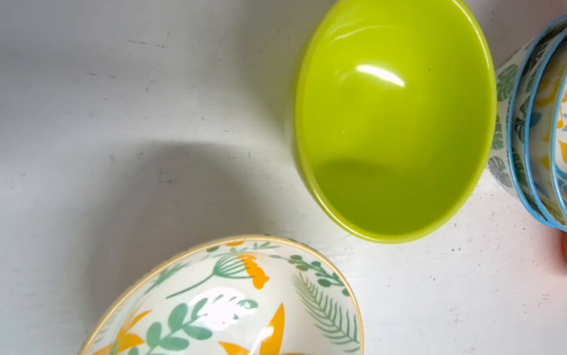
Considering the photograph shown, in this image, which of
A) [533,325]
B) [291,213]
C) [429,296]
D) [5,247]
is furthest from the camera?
[533,325]

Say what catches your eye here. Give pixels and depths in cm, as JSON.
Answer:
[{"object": "leafy bowl", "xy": [199, 321], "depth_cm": 20.3}]

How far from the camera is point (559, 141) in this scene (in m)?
0.248

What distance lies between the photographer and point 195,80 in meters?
0.193

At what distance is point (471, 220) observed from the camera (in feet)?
0.891

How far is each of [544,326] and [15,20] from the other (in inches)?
16.05

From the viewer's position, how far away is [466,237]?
0.273 meters

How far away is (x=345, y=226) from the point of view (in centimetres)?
16.7

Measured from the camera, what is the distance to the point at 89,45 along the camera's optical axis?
0.578 ft

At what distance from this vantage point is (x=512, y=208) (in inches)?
11.24

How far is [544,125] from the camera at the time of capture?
0.602ft

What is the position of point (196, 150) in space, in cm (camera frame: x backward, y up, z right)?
(-19.9, 1.2, -4.1)

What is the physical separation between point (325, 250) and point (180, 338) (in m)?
0.088

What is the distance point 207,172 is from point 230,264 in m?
0.044

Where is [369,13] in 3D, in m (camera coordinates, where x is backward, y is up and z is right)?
(-0.180, 0.071, 0.040)

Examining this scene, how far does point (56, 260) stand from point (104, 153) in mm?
48

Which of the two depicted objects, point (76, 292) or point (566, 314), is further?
point (566, 314)

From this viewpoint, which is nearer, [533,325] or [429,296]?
[429,296]
